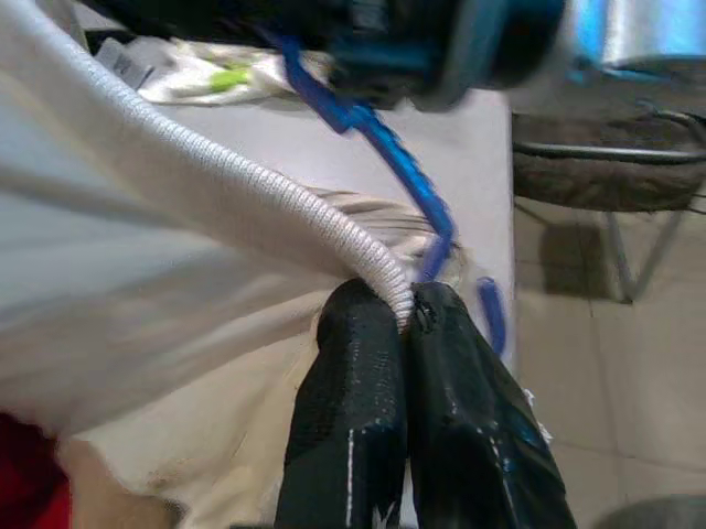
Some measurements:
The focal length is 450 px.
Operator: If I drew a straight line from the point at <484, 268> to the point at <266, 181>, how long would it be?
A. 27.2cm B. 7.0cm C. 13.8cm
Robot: A.
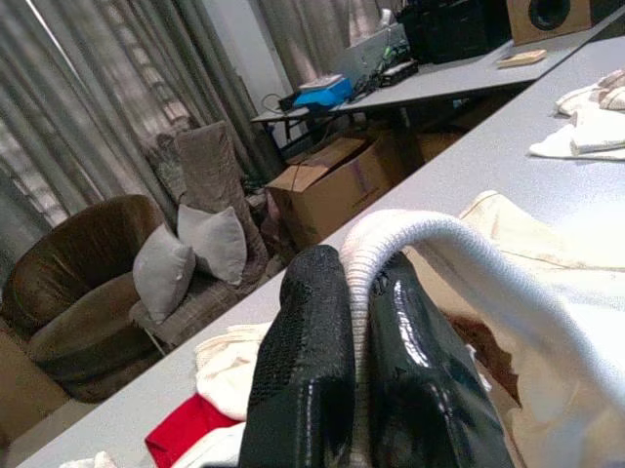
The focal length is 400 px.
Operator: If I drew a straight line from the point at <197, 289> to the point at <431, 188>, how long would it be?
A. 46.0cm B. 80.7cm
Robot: B.
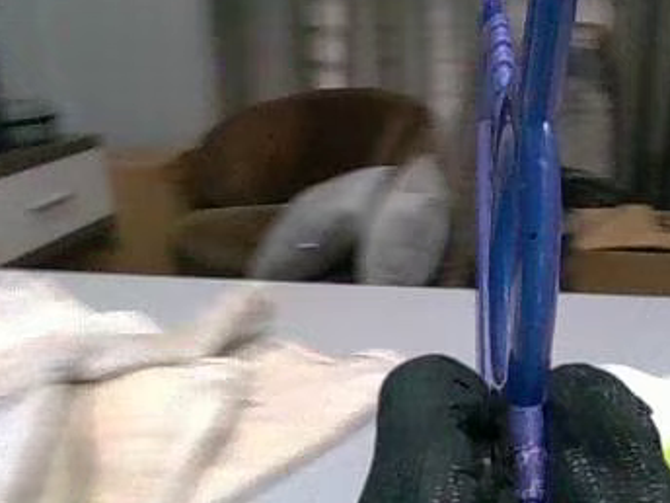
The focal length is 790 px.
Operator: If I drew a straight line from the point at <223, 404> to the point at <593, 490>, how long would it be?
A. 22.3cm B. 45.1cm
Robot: B.
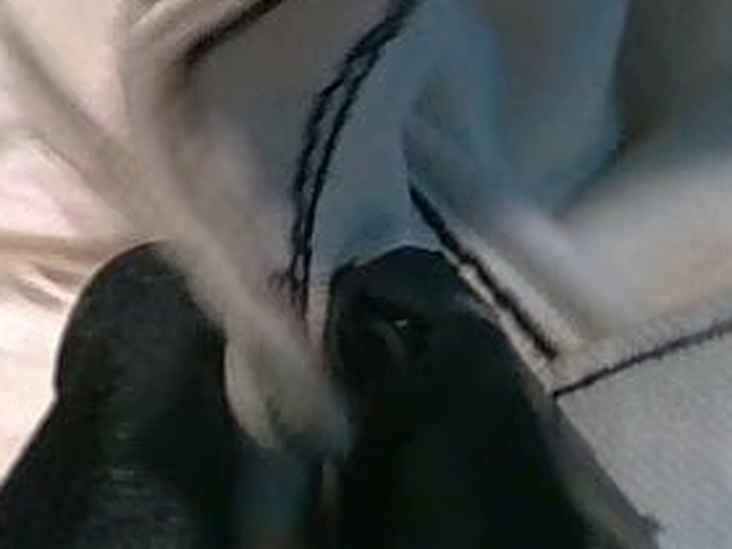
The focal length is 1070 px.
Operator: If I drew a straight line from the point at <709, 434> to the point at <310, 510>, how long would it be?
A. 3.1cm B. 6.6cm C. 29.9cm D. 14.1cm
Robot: A.
